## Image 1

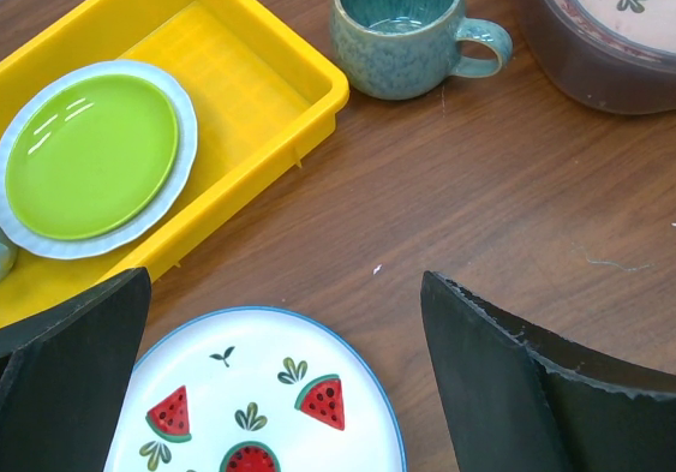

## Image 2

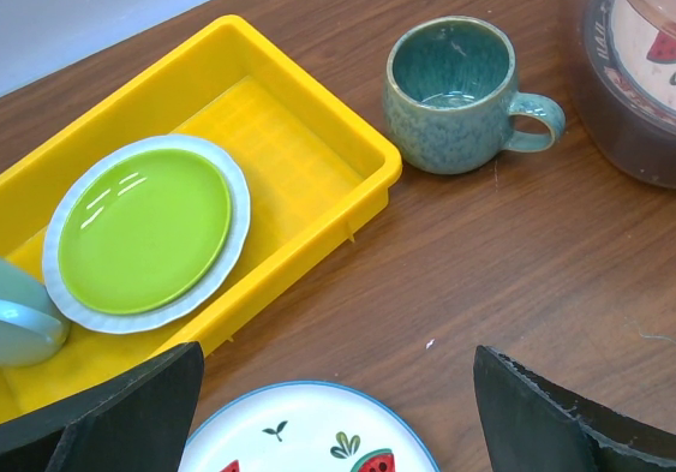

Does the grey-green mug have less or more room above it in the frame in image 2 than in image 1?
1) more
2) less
1
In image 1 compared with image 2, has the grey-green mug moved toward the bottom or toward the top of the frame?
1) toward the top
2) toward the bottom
1
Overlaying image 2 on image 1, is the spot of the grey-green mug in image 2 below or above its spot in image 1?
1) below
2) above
1
